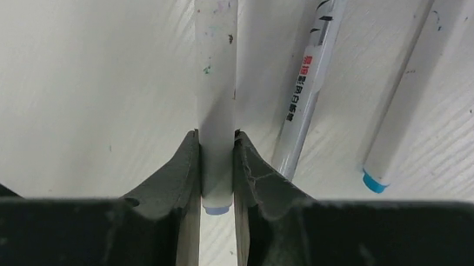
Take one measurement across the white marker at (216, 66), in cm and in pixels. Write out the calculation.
True size ≈ 1.3 cm
Opposite edges: (196, 66), (236, 66)
Size in pixels = 236 - 196 = 40 px
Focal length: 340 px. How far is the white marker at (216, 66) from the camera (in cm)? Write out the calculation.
Depth = focal length * true size / size in pixels = 340 * 1.3 / 40 = 11.1 cm
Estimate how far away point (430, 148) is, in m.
0.143
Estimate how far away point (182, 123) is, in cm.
16.5
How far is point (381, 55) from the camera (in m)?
0.132
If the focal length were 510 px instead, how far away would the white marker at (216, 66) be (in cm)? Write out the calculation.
Depth = focal length * true size / size in pixels = 510 * 1.3 / 40 = 16.6 cm
